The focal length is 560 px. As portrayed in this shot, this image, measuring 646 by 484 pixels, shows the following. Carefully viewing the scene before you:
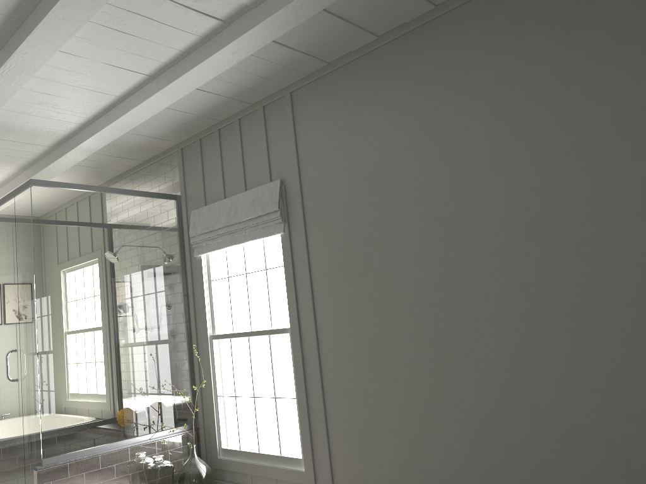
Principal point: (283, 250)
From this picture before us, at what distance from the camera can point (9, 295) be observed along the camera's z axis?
160 inches

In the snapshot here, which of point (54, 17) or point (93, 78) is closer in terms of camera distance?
point (54, 17)

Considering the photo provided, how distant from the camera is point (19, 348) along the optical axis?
12.8 feet

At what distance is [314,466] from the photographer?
11.6 feet

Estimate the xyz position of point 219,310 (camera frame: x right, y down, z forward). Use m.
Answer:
(-0.50, 0.46, 4.32)

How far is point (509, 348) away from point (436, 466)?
77 centimetres

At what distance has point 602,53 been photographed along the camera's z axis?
7.89ft

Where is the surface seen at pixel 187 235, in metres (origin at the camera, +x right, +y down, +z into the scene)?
(-0.78, -0.13, 4.54)

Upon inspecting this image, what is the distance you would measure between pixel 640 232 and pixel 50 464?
3539 millimetres

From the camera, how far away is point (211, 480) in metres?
4.03

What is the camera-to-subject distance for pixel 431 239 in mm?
2972

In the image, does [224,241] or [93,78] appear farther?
[224,241]

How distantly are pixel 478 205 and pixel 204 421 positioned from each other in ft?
8.92

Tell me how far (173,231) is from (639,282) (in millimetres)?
3312

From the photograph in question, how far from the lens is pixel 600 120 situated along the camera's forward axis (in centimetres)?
240

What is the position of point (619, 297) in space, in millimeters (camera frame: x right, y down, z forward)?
(1407, 195, 2336)

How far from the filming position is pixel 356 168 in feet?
11.0

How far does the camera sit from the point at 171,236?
456cm

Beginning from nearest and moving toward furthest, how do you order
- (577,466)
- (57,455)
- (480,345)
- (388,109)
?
1. (577,466)
2. (480,345)
3. (388,109)
4. (57,455)

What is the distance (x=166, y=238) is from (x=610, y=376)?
3.25 meters

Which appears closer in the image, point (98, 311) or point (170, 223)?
point (98, 311)

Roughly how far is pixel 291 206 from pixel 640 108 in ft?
6.67

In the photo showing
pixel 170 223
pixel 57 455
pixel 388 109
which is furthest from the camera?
pixel 170 223
